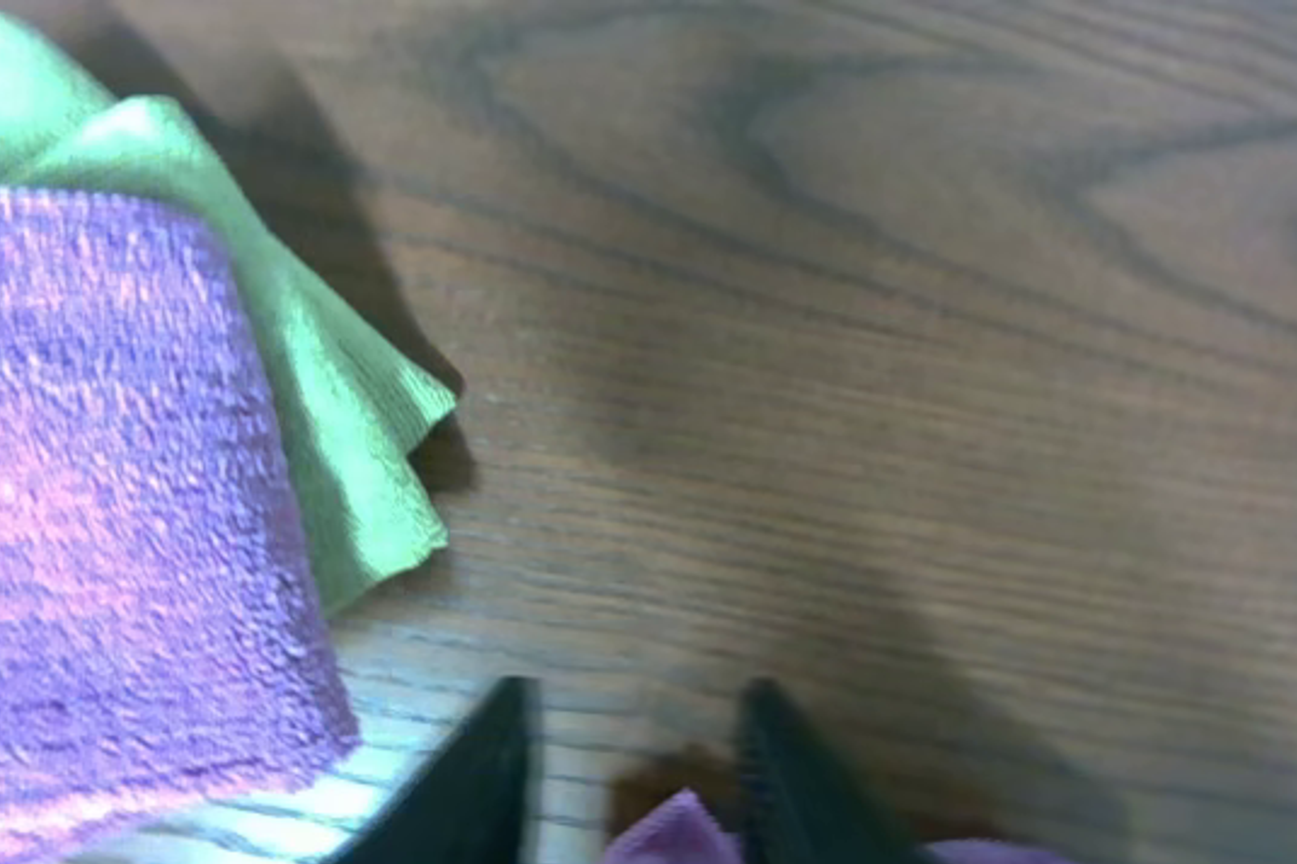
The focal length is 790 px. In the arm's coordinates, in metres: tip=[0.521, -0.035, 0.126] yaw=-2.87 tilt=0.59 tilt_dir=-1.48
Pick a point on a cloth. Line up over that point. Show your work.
Cloth: at (95, 678)
Spot straight below the gripper: (569, 608)
Gap right in the image ≈ -0.092 m
Gap up in the image ≈ -0.007 m
Image right, in the arm's axes = (cos(yaw), sin(yaw)) = (cos(-2.87), sin(-2.87)) = (-0.963, -0.268)
Image up, in the arm's axes = (-sin(yaw), cos(yaw)) = (0.268, -0.963)
Move = gap right × image right + gap up × image up = -0.092 × (-0.963, -0.268) + (-0.007) × (0.268, -0.963) = (0.087, 0.031) m
Target = tip + move = (0.521, -0.035) + (0.087, 0.031) = (0.608, -0.004) m
Distance to move = √(0.087² + 0.031²) = 0.092 m
Lined up to begin with (within 0.02 m)? 0.092 ≥ 0.02, so no
